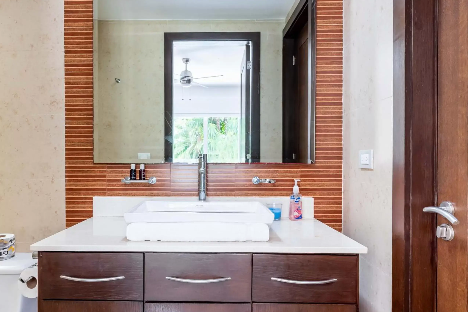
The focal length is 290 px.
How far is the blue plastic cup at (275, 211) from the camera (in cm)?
151.5
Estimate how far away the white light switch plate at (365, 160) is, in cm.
125.9
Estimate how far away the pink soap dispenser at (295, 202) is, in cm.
151.0
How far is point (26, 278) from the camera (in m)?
1.243
